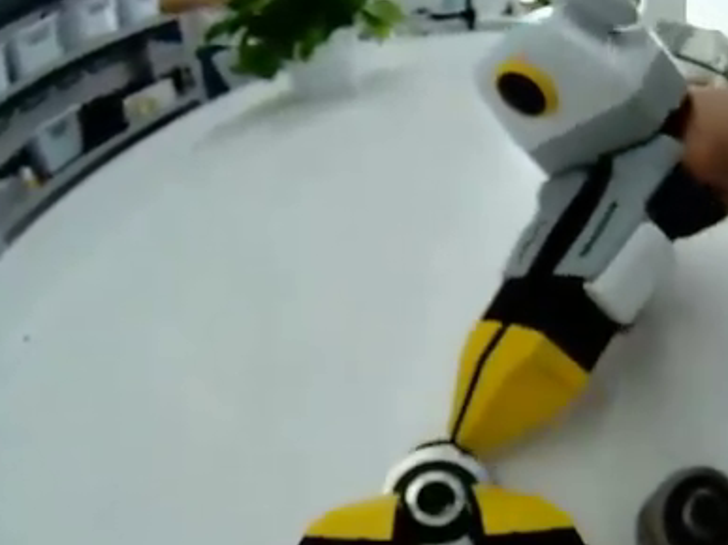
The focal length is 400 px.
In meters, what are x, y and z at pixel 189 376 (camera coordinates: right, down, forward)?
(-0.102, 0.057, 0.209)

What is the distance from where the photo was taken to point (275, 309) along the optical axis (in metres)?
0.238

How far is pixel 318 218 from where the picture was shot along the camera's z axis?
0.314 meters

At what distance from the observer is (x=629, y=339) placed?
162mm

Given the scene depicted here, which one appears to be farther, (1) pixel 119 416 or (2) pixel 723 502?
(1) pixel 119 416

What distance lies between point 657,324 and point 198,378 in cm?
25.0

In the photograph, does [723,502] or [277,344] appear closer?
[723,502]

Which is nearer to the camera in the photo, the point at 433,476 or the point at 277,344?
the point at 433,476

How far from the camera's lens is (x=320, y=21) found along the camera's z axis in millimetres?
582

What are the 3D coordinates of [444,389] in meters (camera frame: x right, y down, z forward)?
(0.035, 0.052, 0.168)

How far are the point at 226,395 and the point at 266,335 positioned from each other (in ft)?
0.140

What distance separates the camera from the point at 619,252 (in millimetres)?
104

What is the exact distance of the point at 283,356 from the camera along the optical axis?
206 mm

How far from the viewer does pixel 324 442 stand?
6.30 inches

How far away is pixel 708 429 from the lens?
0.113 meters

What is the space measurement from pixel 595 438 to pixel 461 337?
81 mm

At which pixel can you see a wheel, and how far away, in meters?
[439,500], 0.110 meters

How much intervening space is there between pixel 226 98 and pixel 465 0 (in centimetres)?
126.2
